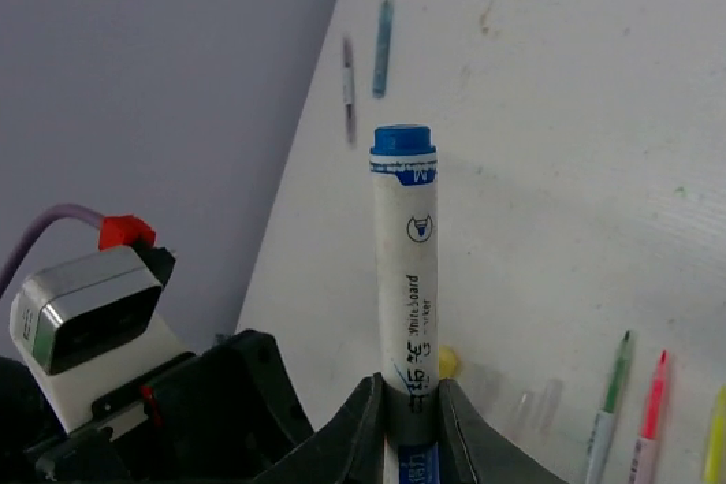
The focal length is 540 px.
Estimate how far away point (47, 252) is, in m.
0.613
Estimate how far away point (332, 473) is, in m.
0.078
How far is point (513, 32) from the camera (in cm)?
40.2
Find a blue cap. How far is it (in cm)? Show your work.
Position in the image: (395, 140)
Endpoints: (375, 140), (429, 140)
Size in pixels = 429 - 375 = 54 px
Real size: about 1.2 cm
Distance = focal length * real size / size in pixels = 540 * 1.2 / 54 = 12.0 cm
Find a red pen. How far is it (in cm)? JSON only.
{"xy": [647, 443], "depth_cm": 27.1}
